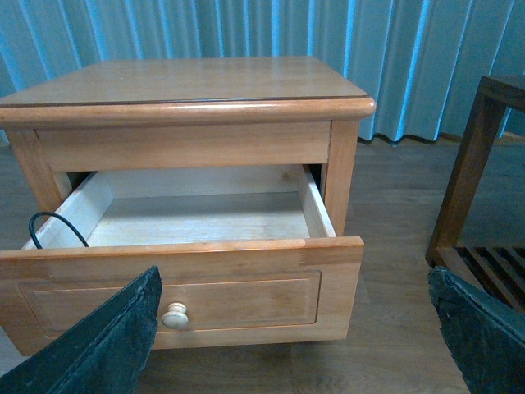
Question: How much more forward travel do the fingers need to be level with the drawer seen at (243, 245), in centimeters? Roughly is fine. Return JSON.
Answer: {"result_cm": 16}

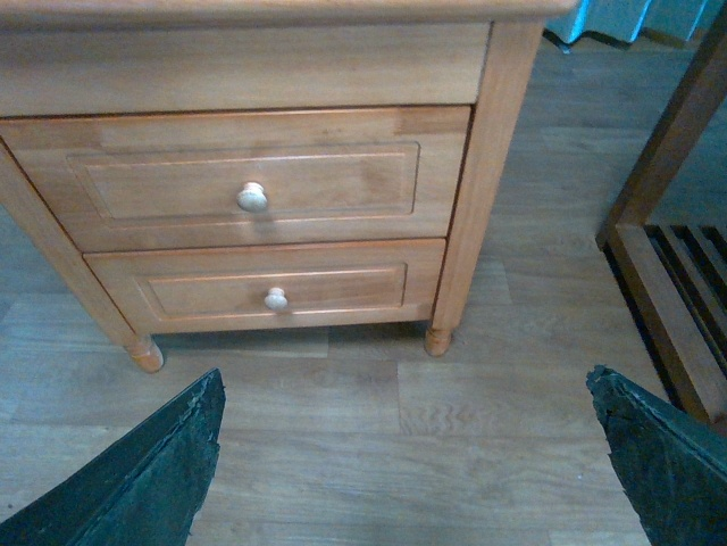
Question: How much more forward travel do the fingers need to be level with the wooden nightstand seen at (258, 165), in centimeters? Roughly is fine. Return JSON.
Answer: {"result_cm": 31}

